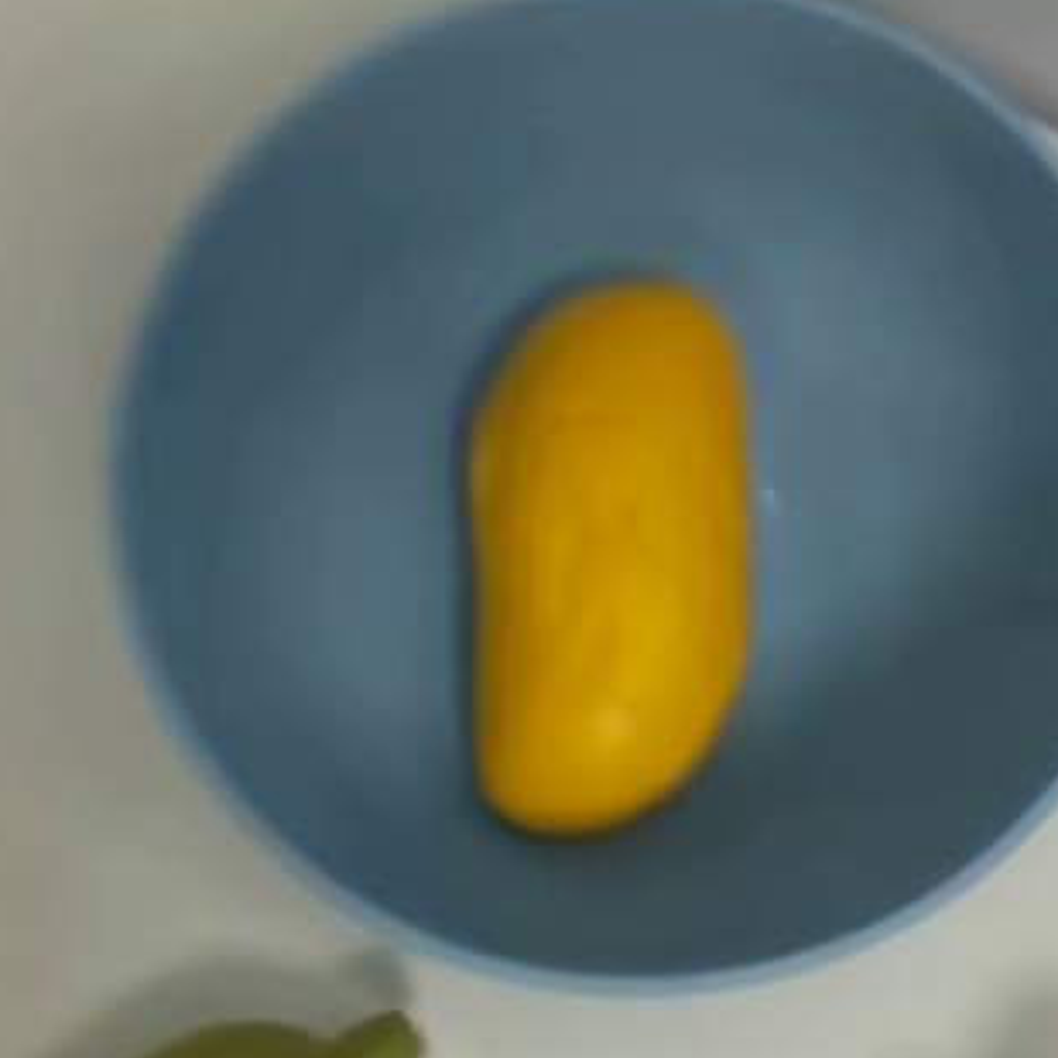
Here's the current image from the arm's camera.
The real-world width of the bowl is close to 19 centimetres.
